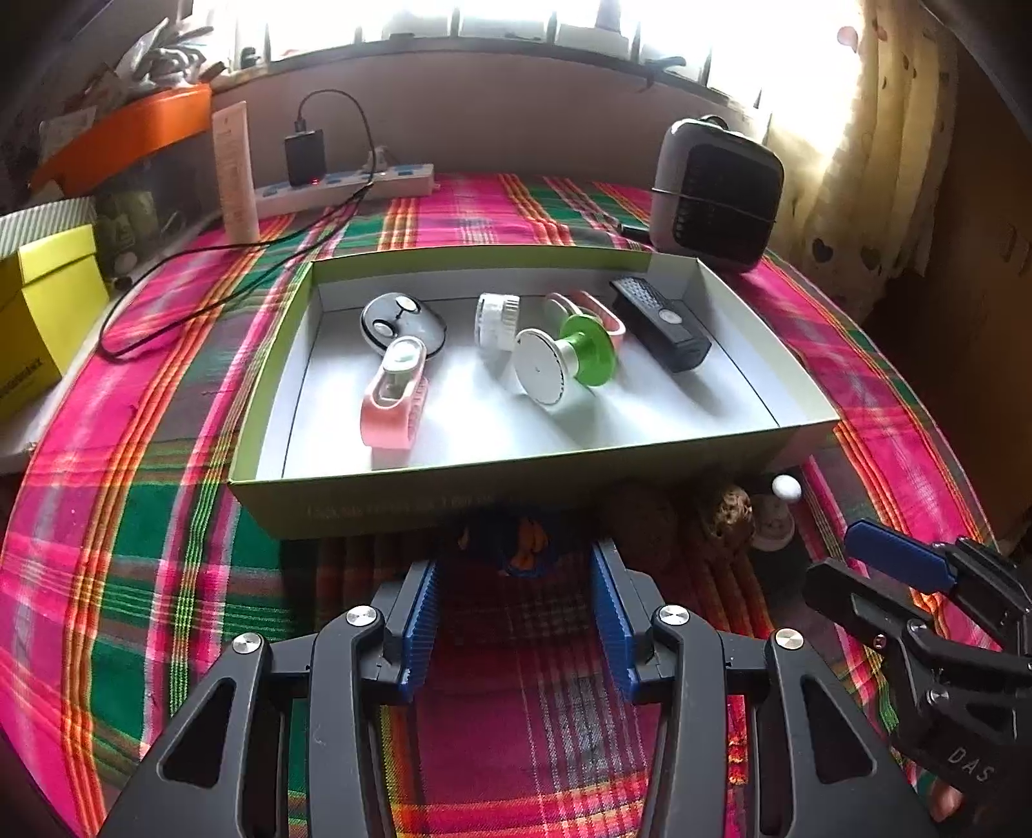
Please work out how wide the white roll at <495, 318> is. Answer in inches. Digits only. 0.8
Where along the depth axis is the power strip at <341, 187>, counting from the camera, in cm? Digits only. 33.9
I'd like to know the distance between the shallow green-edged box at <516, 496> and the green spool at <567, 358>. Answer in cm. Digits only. 6.5
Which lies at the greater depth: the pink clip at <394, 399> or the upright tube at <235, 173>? upright tube
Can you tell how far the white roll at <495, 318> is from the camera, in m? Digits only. 0.172
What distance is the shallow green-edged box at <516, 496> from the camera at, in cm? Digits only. 12.1
